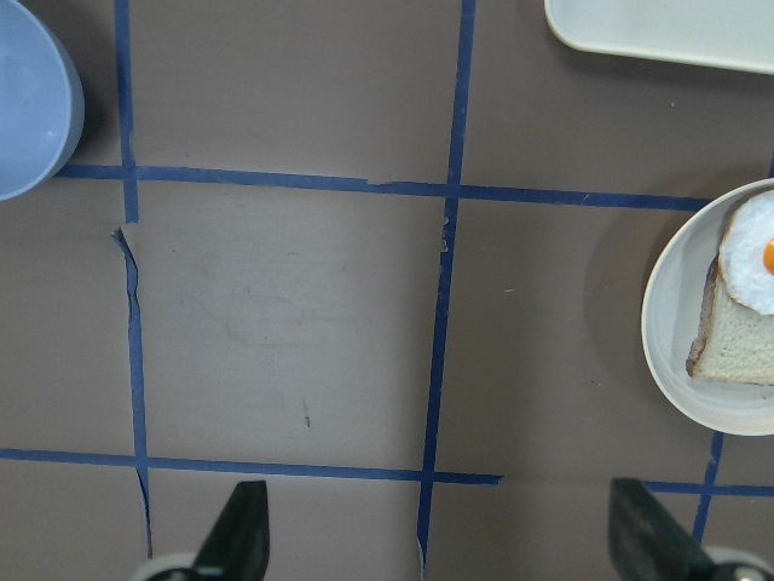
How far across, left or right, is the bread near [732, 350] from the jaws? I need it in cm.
Right 25.0 centimeters.
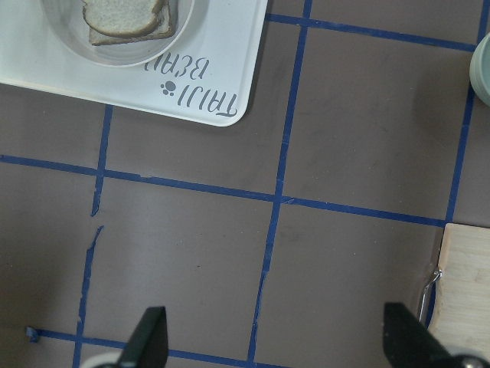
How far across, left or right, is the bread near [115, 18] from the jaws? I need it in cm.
Left 17.7 centimeters.
